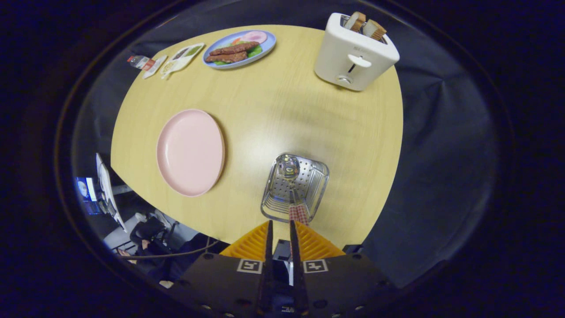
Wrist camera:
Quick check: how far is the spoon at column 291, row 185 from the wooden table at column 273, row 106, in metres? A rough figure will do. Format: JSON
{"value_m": 0.19}
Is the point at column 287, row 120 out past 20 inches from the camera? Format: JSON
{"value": false}
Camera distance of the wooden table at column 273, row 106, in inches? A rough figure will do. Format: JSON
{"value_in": 11}
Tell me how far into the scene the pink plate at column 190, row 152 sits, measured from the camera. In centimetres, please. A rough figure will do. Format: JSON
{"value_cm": 28}
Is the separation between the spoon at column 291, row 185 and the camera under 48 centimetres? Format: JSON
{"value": true}
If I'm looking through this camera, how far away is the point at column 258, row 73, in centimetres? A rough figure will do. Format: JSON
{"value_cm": 27}
